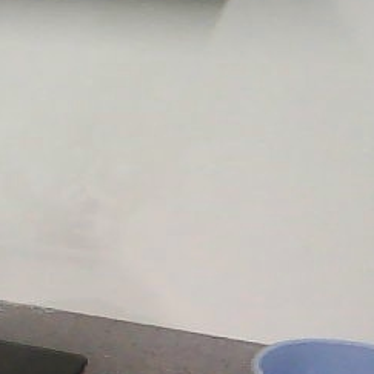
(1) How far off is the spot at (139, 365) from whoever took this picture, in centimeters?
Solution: Around 52.5 cm.
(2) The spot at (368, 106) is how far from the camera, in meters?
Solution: Around 0.573 m.
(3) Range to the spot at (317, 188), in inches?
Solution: Around 23.1 in.
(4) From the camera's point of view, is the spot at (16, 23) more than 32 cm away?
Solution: Yes.
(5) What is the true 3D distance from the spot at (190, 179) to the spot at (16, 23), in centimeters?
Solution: Around 18.5 cm.
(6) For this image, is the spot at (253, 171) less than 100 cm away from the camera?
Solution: Yes.
